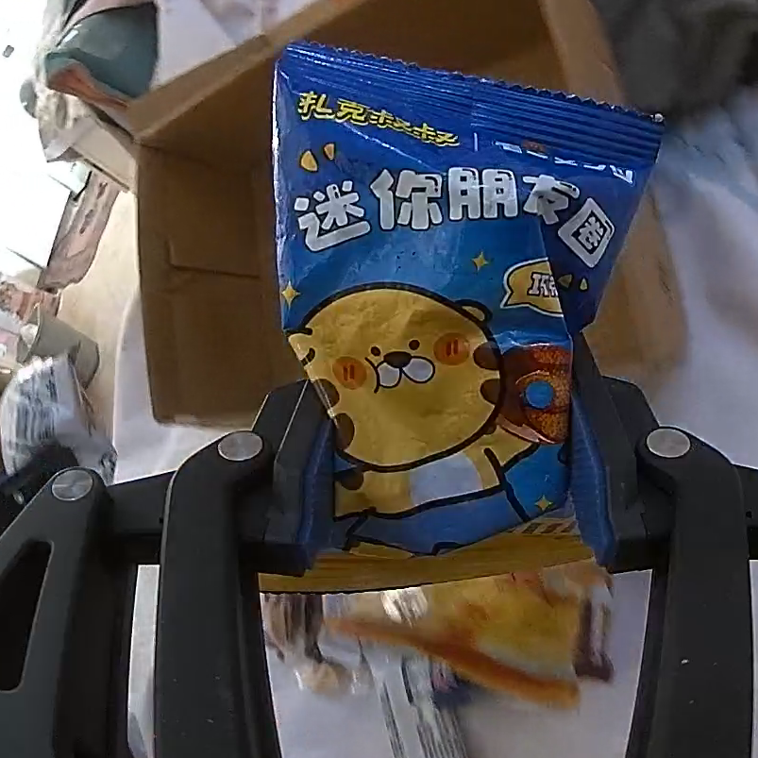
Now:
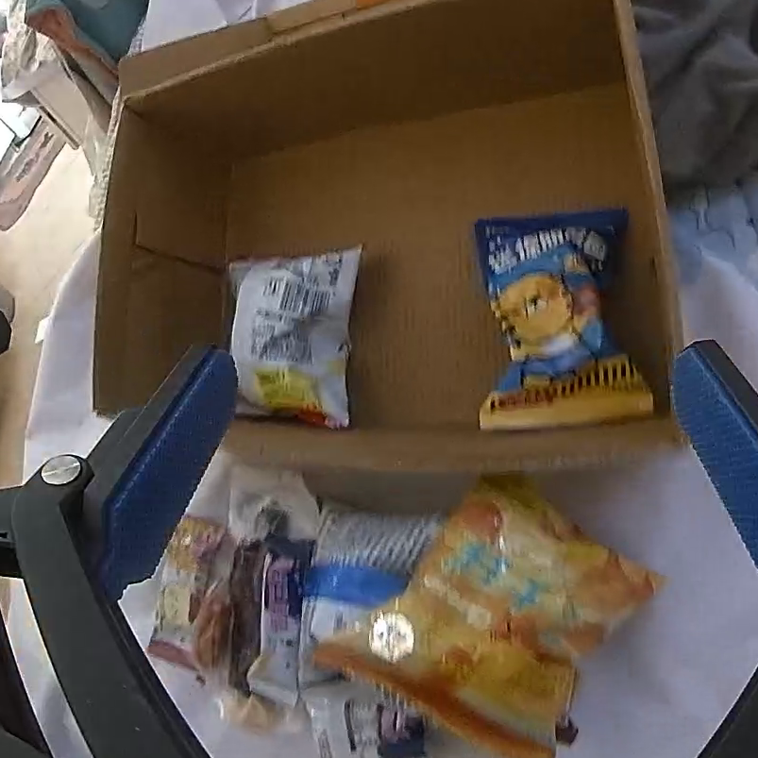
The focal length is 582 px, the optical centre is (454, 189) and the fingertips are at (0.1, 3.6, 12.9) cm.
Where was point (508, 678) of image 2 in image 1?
[521, 623]
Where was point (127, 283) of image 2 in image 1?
[169, 303]
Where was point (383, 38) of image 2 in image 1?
[361, 29]
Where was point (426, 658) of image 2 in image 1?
[441, 616]
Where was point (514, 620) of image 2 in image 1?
[516, 569]
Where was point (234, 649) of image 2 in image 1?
[307, 619]
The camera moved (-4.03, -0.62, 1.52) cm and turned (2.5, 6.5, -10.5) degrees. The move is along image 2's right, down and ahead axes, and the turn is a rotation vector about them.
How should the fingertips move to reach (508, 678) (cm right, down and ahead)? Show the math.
Match in image 1: (521, 623)
Lens distortion: too large to triangulate
Depth by eye ≈ 13.4 cm
Right of the camera ≈ 1.7 cm
Down from the camera ≈ 15.4 cm
Offset = (right, down, depth) − fingertips = (1.7, 15.4, 13.4) − (0.1, 3.6, 12.9) = (1.6, 11.8, 0.5) cm
Is that point where the fingertips would close? no
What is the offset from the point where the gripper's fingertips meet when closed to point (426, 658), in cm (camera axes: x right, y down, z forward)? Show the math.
Match in image 1: (441, 616)
Lens distortion: too large to triangulate
Depth by eye ≈ 13.8 cm
Right of the camera ≈ -0.9 cm
Down from the camera ≈ 14.7 cm
Offset = (right, down, depth) − fingertips = (-0.9, 14.7, 13.8) − (0.1, 3.6, 12.9) = (-1.0, 11.1, 0.9) cm
Is that point where the fingertips would close? no
